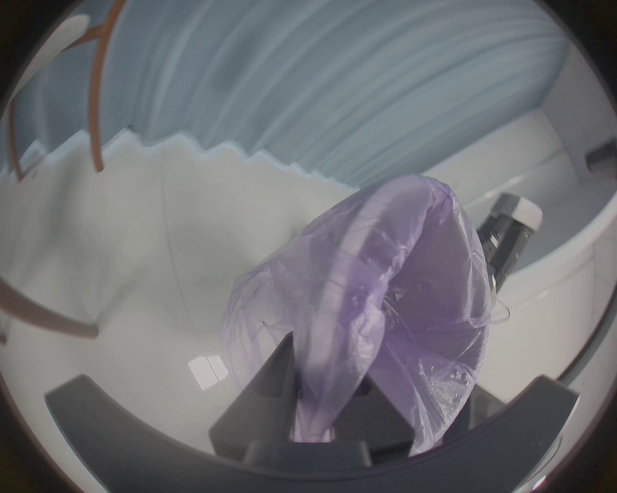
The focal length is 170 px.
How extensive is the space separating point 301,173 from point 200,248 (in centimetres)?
75.0

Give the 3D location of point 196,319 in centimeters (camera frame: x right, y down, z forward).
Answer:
(-27.2, 17.7, 34.1)

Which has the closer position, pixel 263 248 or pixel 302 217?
pixel 263 248

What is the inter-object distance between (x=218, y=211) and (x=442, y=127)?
1.531 metres

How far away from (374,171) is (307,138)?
0.806m

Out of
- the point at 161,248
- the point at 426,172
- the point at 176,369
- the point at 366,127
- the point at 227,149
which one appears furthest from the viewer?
the point at 426,172

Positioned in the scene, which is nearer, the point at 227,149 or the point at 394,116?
the point at 227,149

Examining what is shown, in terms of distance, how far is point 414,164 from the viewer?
1.370m

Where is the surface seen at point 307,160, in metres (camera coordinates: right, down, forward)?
(-0.006, -0.495, 0.889)

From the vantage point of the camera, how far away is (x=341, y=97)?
1.733ft

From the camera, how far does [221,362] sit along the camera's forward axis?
33.3cm

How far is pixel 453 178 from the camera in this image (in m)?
1.520

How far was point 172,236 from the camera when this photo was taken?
366 millimetres

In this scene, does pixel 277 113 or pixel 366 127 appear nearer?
pixel 277 113

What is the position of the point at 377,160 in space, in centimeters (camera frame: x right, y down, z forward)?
(52.3, -65.2, 111.4)

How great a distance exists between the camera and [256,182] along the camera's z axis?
0.666m

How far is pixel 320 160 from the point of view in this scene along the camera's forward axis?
88.7 cm

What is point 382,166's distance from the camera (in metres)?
1.224

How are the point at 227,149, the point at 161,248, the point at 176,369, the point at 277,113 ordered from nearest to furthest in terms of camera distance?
the point at 176,369 → the point at 161,248 → the point at 277,113 → the point at 227,149

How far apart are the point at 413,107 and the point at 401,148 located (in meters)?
0.409

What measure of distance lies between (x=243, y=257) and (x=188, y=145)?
1.591ft

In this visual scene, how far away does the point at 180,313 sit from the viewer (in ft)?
1.044

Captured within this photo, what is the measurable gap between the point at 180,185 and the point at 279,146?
501 mm
